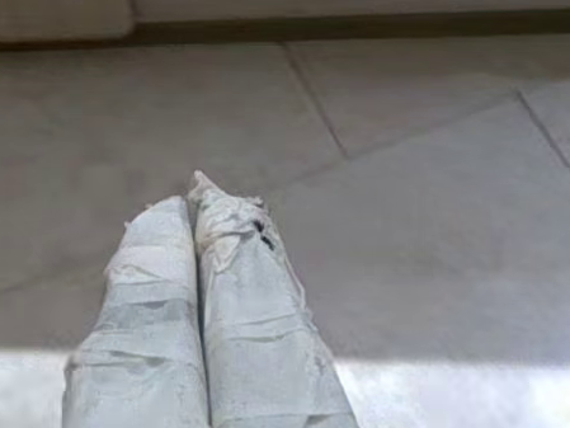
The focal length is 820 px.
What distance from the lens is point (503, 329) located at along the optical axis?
794 mm

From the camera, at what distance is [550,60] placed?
36.64 inches

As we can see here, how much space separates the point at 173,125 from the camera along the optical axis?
2.892ft

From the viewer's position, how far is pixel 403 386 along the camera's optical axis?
2.508 feet

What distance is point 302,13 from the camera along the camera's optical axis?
0.885 meters

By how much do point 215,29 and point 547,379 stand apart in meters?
0.478

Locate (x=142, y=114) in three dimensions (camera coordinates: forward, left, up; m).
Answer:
(0.887, 0.156, 0.107)

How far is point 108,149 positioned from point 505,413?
1.517 ft

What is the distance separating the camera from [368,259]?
0.818 meters

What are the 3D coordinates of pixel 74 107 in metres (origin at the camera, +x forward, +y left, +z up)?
(0.889, 0.233, 0.118)

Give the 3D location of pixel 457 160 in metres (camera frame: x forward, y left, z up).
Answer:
(0.873, -0.166, 0.052)

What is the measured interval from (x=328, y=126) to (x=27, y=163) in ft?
1.048

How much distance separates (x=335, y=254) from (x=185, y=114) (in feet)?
0.732

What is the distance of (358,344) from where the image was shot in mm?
779

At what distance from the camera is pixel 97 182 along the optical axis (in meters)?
0.847

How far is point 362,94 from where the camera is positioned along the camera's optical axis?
90.7 centimetres

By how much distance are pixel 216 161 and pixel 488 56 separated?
0.310 meters
